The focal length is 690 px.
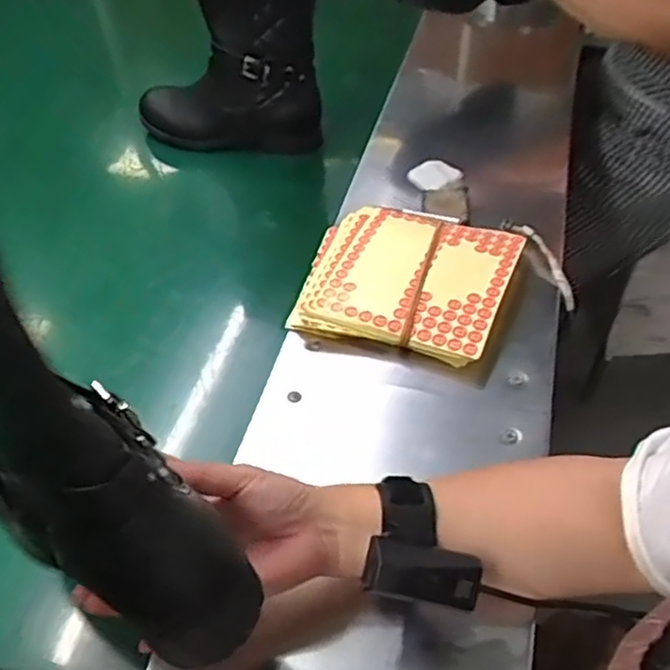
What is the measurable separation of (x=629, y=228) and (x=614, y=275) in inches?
4.94

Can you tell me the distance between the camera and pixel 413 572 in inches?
16.09

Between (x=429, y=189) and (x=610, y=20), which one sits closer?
(x=429, y=189)

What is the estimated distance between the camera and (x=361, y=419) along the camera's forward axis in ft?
1.90

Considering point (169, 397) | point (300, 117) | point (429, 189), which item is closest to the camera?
point (169, 397)

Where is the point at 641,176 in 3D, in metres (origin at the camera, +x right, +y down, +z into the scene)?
(0.497, -0.257, 1.125)

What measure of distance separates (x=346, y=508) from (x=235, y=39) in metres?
0.59

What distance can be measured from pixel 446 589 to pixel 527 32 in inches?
64.94

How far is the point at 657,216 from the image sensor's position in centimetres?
117.1

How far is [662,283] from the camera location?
4.340ft

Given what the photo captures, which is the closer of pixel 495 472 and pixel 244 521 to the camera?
pixel 244 521

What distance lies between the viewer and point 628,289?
1.33 meters

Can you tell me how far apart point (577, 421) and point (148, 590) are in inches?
55.47

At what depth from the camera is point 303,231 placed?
1.01 meters

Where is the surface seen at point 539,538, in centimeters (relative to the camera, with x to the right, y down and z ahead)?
(13.6, 13.6, 46.2)

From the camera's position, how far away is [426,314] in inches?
24.85

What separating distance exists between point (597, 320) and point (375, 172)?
2.060 feet

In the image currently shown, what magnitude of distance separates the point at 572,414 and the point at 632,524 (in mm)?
1182

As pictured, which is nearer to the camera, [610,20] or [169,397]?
[169,397]

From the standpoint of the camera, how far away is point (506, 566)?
1.498ft

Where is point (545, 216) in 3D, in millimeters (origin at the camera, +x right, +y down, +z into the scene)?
(361, -203, 1193)

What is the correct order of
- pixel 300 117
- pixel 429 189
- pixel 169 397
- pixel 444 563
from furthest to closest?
pixel 300 117 > pixel 429 189 > pixel 169 397 > pixel 444 563

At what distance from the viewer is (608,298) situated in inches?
52.91
